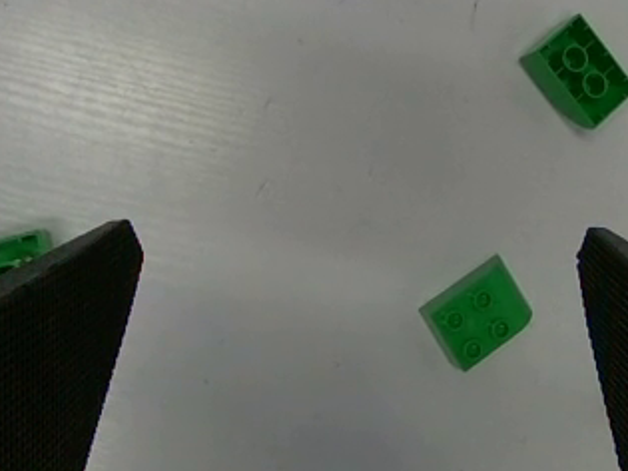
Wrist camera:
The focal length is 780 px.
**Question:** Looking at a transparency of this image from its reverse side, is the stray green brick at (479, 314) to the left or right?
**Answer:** left

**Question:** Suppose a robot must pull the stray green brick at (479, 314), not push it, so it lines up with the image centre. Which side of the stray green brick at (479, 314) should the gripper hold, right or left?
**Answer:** left

